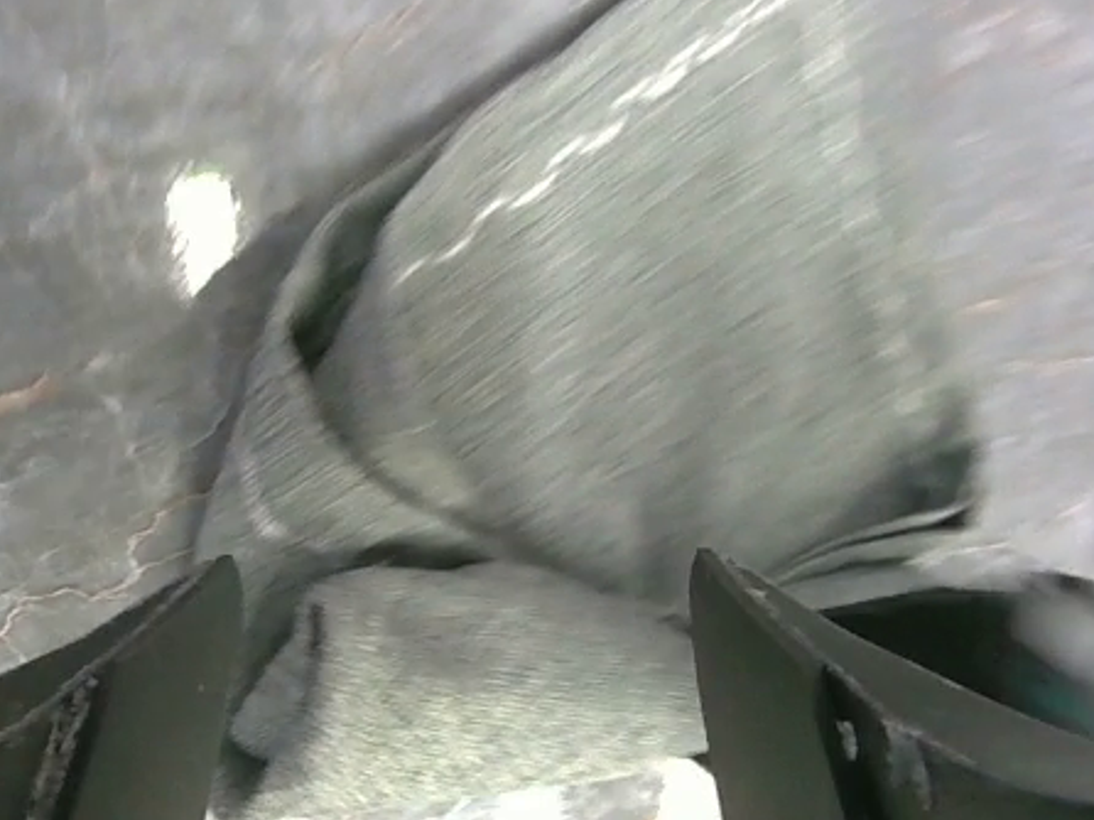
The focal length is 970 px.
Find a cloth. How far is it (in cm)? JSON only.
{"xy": [621, 332], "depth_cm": 23.4}
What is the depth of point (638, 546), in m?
0.259
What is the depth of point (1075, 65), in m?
0.305
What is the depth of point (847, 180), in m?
0.262
